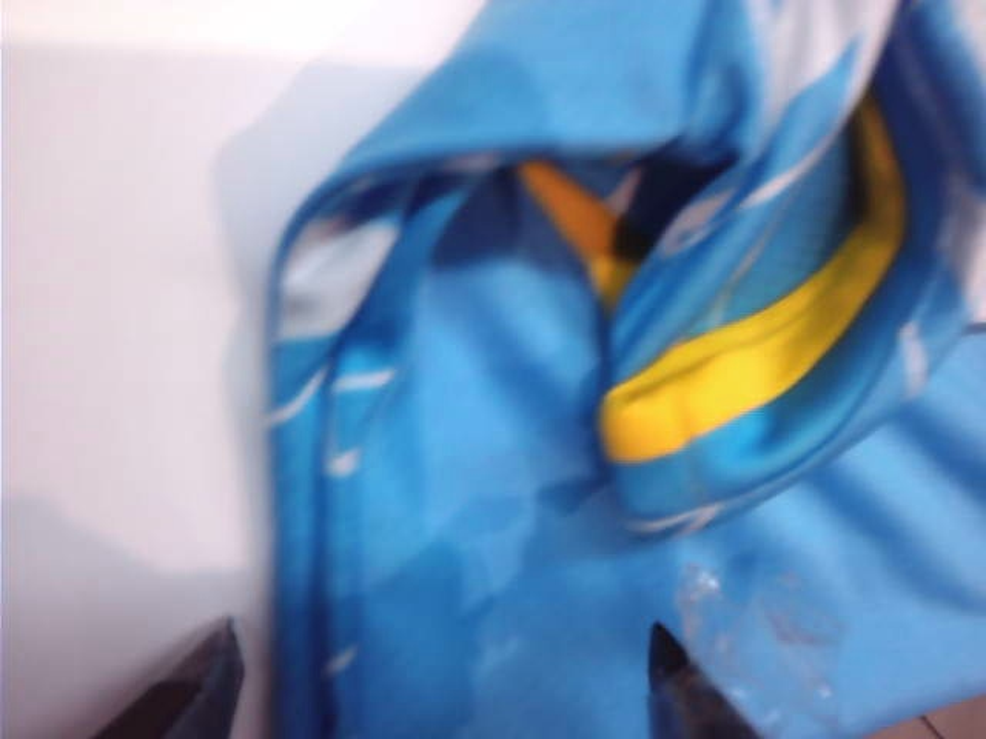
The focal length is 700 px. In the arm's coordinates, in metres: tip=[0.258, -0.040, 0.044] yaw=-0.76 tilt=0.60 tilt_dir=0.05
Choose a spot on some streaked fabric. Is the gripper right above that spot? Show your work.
Streaked fabric: at (655, 250)
Where the gripper would land: (390, 589)
Offset right in the picture ≈ 0.038 m
Offset up in the picture ≈ 0.056 m
Picture right, in the arm's axes = (cos(yaw), sin(yaw)) = (cos(-0.76), sin(-0.76)) = (0.725, -0.689)
Picture up, in the arm's axes = (-sin(yaw), cos(yaw)) = (0.689, 0.725)
Move = offset right × picture right + offset up × picture up = 0.038 × (0.725, -0.689) + 0.056 × (0.689, 0.725) = (0.066, 0.014) m
New position = tip + move = (0.258, -0.040) + (0.066, 0.014) = (0.324, -0.026) m
Distance to move = √(0.066² + 0.014²) = 0.067 m
Lined up (within 0.02 m)? 0.067 ≥ 0.02, so no
